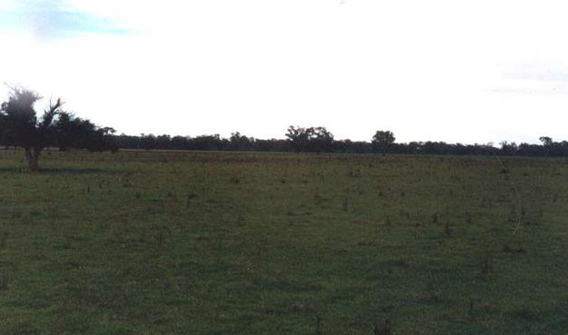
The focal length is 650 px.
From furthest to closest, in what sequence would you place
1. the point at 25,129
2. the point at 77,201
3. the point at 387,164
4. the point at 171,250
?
1. the point at 387,164
2. the point at 25,129
3. the point at 77,201
4. the point at 171,250

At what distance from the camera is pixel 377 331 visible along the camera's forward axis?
9441 mm

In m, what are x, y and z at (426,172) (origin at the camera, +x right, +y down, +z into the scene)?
(11.05, 0.42, 50.73)

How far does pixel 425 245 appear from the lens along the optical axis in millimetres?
17212

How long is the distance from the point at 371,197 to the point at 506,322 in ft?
63.3

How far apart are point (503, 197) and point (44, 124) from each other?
34.5 meters

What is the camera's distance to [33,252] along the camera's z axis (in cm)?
1498

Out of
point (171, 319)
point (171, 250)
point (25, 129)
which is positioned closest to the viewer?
point (171, 319)

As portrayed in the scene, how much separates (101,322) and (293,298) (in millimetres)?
3462

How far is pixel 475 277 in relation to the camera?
535 inches

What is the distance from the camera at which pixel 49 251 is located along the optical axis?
49.8ft

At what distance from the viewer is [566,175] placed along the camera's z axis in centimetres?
4904

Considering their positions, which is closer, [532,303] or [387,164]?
[532,303]

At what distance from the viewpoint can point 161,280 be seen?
12.6 m

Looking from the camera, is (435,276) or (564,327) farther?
(435,276)

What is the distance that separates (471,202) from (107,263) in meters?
18.7

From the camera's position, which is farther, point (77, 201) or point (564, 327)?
point (77, 201)

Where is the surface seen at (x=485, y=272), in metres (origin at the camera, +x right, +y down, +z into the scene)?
(4.34, 2.26, 14.04)

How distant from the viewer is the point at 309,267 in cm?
1416

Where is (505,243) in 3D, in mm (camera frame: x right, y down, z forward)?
(5964, 2050, 17580)

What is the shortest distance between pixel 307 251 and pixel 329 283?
336 centimetres

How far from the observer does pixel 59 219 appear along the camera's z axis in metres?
20.4

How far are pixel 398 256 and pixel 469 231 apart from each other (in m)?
5.31
